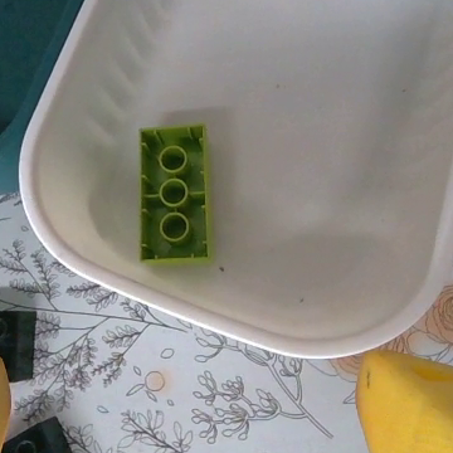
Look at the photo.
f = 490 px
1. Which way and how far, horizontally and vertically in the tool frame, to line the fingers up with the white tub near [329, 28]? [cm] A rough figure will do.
right: 8 centimeters, then up: 4 centimeters
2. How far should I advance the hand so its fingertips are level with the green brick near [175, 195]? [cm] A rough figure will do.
14 centimeters
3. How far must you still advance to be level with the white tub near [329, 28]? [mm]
198 millimeters
